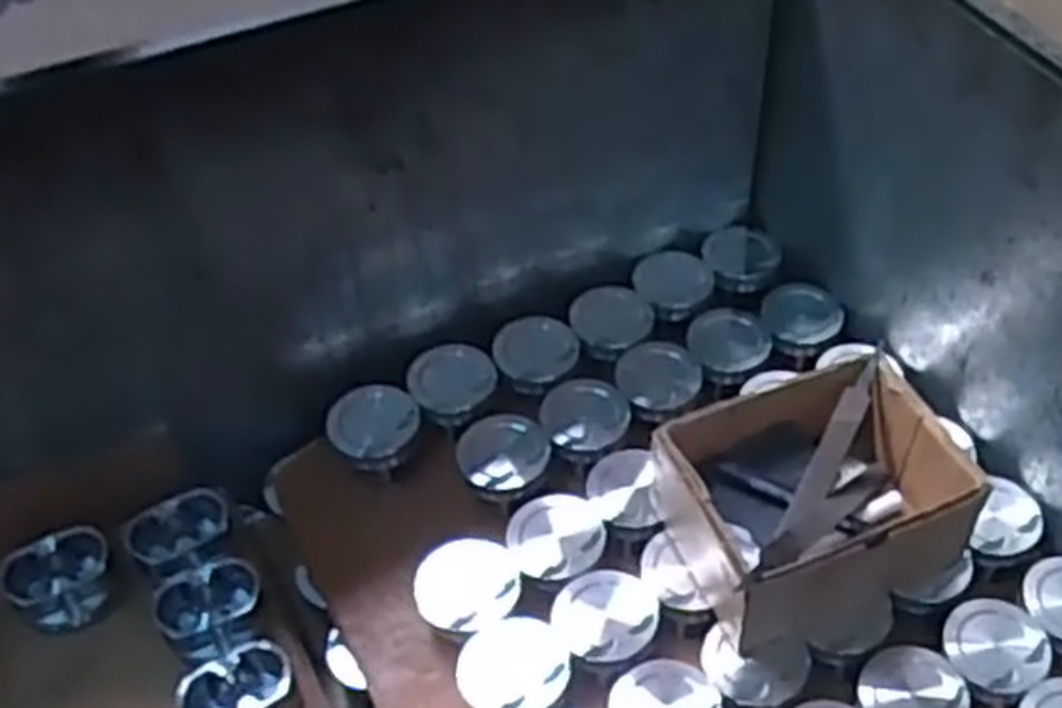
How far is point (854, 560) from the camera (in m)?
0.789
